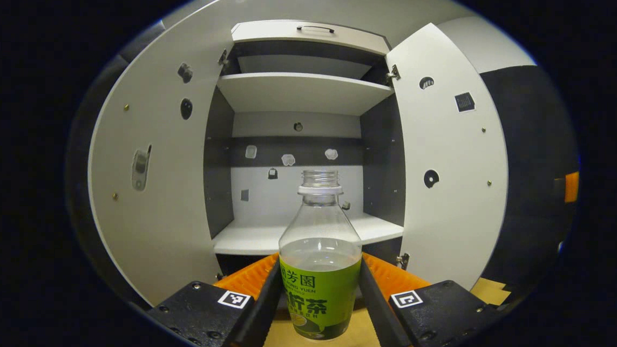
(1) From the camera's point of view, is the cabinet shelf at (253, 236) or the bottle at (320, 262) farther away?
Solution: the cabinet shelf
(2) Note to self: check how much farther the spot at pixel (314, 99) is from the camera than the spot at pixel (414, 263).
Solution: approximately 0.19 m
(3) Report the depth value at the spot at pixel (336, 138).
Solution: approximately 0.61 m
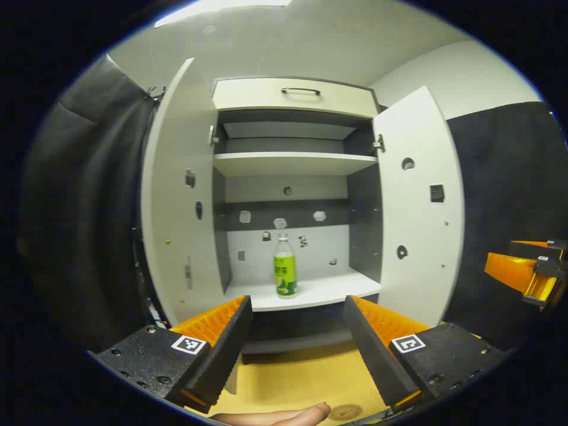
(4) From the camera's point of view, is the shelf at (329, 291) or the open cabinet at (292, 177) farther away?
Solution: the open cabinet
(5) Note to self: check how much farther the bottle at (285, 266) is from the camera than the spot at pixel (169, 273).
Solution: approximately 0.28 m
(6) Report the depth value at the spot at pixel (225, 312).
Solution: approximately 0.12 m
